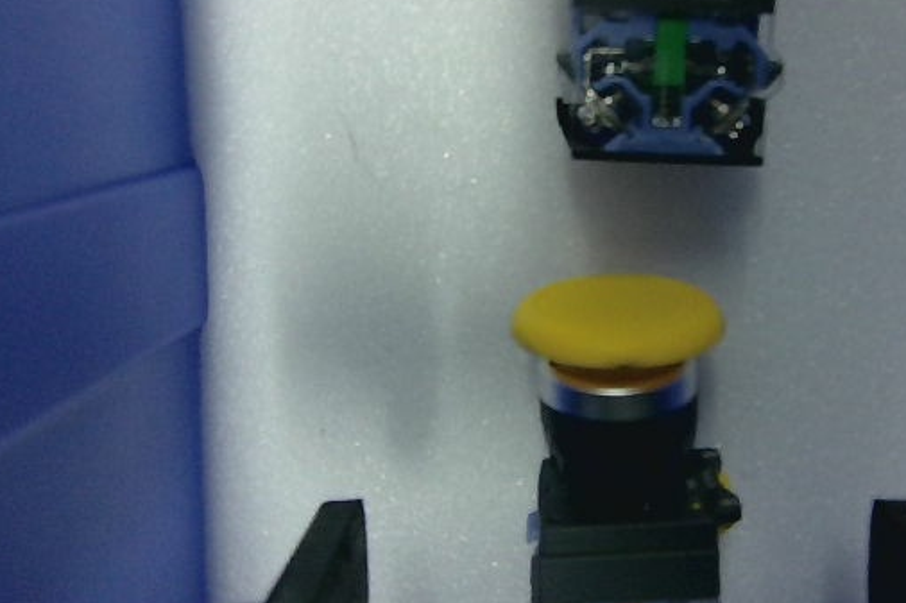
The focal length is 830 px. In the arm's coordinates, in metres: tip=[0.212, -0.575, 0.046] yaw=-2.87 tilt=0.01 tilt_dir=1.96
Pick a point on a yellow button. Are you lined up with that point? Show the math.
Yellow button: at (595, 322)
Where the gripper would land: (626, 517)
Offset right in the picture ~ -0.005 m
Offset up in the picture ~ 0.039 m
Picture right, in the arm's axes = (cos(yaw), sin(yaw)) = (cos(-2.87), sin(-2.87)) = (-0.963, -0.268)
Picture up, in the arm's axes = (-sin(yaw), cos(yaw)) = (0.268, -0.963)
Move = offset right * picture right + offset up * picture up = -0.005 * (-0.963, -0.268) + 0.039 * (0.268, -0.963) = (0.015, -0.036) m
Target = tip + move = (0.212, -0.575) + (0.015, -0.036) = (0.227, -0.611) m
Distance to move = sqrt(0.015**2 + (-0.036)**2) = 0.039 m
Lined up (within 0.02 m)? 0.039 >= 0.02, so no
